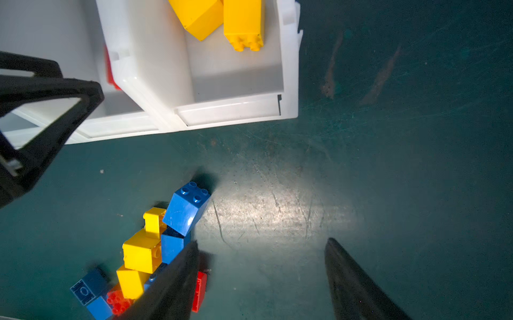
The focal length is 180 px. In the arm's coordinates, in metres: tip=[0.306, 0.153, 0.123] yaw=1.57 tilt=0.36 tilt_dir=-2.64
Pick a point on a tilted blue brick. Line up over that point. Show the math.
Tilted blue brick: at (186, 207)
Where the gripper would land: (273, 180)
Error right in the image ≈ -0.091 m
Error up in the image ≈ -0.023 m
Image right, in the arm's axes = (cos(yaw), sin(yaw)) = (cos(1.57), sin(1.57)) = (0.001, 1.000)
Image up, in the arm's axes = (-sin(yaw), cos(yaw)) = (-1.000, 0.001)
Move = error right · image right + error up · image up = -0.091 · (0.001, 1.000) + (-0.023) · (-1.000, 0.001) = (0.023, -0.091) m
New position = tip + move = (0.306, 0.153) + (0.023, -0.091) = (0.329, 0.062) m
Distance to move = √(0.023² + (-0.091)²) = 0.094 m
Already lined up (within 0.02 m)? 0.094 ≥ 0.02, so no
